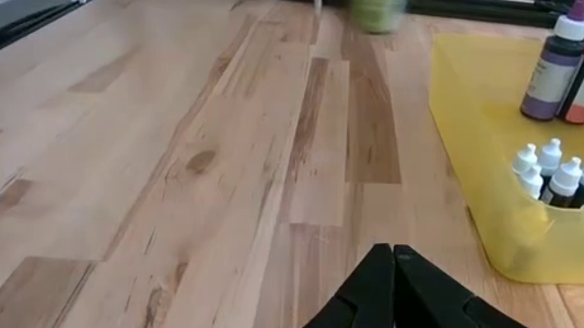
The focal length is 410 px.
Advancing 0.26 meters: do the gripper fingertips stop short of the translucent yellow tray at (x=550, y=245)? Return JSON.
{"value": false}

Tell me if the translucent yellow tray at (x=550, y=245) is on the left or right side of the fingertips as seen in the image. Return JSON.
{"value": "right"}

